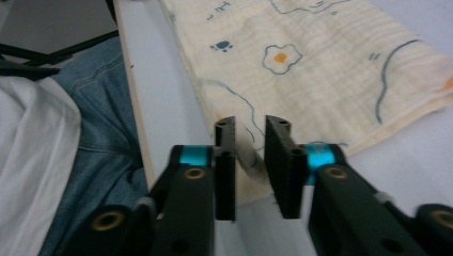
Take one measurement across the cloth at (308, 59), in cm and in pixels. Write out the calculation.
True span ≈ 14.7 cm
Opposite edges: (199, 95), (405, 28)
Span in pixels = √((405 − 199)² + (95 − 28)²) = 217 px
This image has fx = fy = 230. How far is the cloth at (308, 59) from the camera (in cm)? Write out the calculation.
Distance from the camera = focal length × true span ÷ span in pixels = 230 × 14.7 ÷ 217 = 15.6 cm
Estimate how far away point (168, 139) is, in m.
0.15
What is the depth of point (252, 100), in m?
0.15
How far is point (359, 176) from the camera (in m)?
0.07
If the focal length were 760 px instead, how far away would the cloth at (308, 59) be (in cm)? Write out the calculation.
Distance from the camera = focal length × true span ÷ span in pixels = 760 × 14.7 ÷ 217 = 51.5 cm
